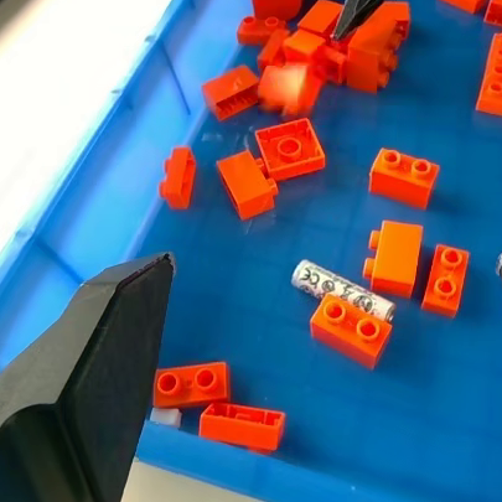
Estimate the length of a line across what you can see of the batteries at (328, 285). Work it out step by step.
Actual span ≈ 4.6 cm
Edges: (294, 270), (391, 313)
Apparent span = sqrt((391 - 294)^2 + (313 - 270)^2) = 106 px
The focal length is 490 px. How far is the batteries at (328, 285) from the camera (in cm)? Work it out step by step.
Distance from the camera = focal length * actual span / apparent span = 490 * 4.6 / 106 = 21.3 cm
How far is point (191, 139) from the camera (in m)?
0.271
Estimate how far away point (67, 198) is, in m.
0.192
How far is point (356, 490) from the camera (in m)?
0.132
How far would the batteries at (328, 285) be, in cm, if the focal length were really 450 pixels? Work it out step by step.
Distance from the camera = focal length * actual span / apparent span = 450 * 4.6 / 106 = 19.5 cm
